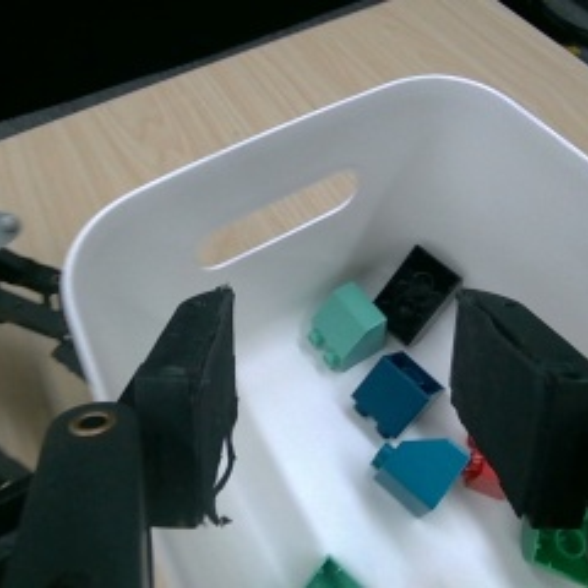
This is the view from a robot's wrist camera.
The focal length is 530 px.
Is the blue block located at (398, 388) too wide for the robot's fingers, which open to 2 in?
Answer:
No
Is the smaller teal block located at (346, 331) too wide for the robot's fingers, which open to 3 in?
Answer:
No
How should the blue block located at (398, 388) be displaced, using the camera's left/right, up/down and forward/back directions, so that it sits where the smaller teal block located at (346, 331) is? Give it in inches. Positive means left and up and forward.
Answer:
(1, 1, 1)
